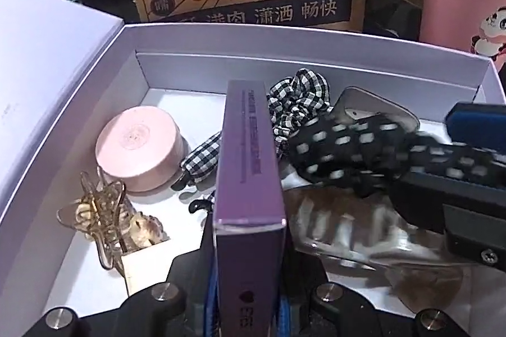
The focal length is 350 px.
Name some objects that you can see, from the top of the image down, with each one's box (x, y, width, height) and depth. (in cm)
- black gingham scrunchie: [172, 69, 159, 122]; 18.4 cm
- pink round container: [95, 106, 90, 87]; 18.4 cm
- gold hair claw clip: [57, 167, 109, 108]; 16.0 cm

